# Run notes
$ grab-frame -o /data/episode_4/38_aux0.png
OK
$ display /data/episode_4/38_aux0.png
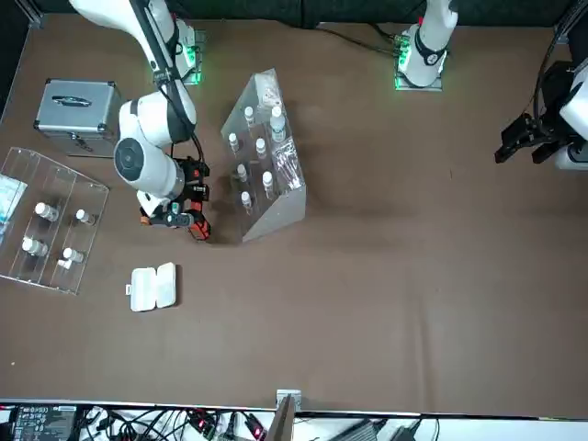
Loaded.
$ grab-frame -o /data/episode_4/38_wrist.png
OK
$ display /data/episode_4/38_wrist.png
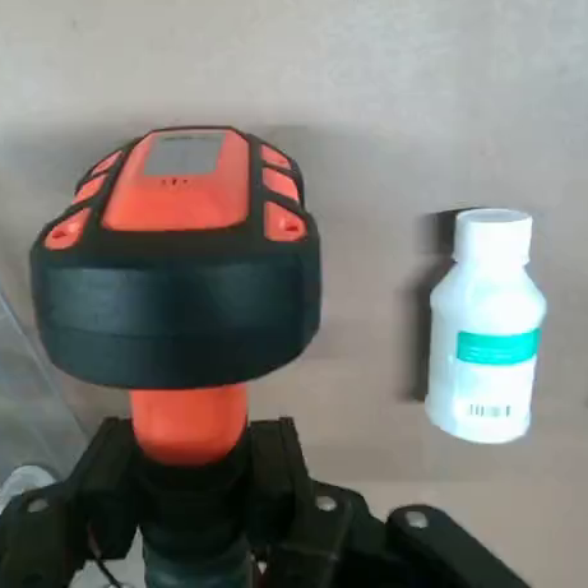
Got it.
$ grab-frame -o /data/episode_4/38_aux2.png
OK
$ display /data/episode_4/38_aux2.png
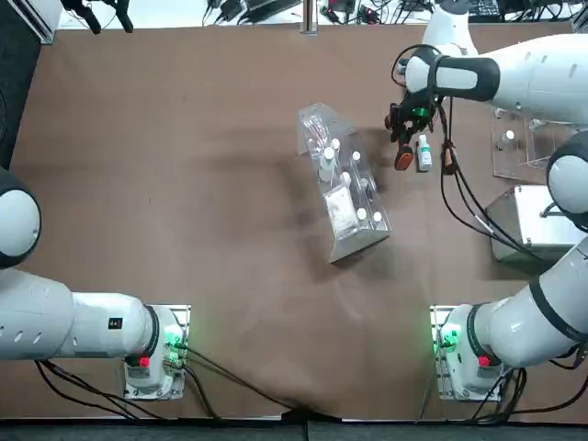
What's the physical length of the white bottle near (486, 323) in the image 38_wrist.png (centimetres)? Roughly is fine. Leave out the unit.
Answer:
10
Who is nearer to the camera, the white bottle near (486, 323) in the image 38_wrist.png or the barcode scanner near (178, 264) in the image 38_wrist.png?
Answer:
barcode scanner
